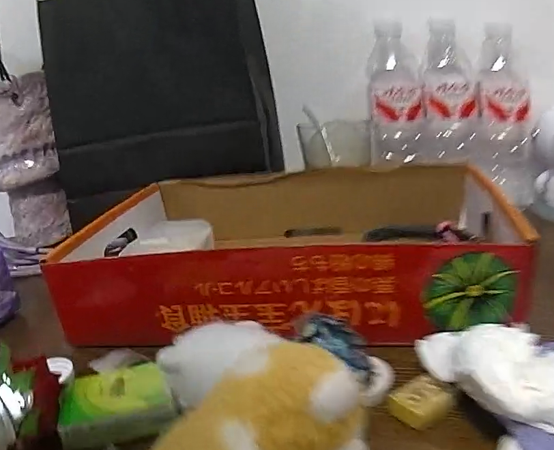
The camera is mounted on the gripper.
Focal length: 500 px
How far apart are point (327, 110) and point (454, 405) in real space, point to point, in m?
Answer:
Around 0.433 metres.
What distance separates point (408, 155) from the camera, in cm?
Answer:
Around 54.9 centimetres.
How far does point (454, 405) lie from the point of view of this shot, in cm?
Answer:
Around 23.5 centimetres.
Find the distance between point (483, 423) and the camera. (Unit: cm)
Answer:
Around 22.2 centimetres.
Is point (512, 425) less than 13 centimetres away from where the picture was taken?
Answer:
No.
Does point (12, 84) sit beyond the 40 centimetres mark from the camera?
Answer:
Yes.
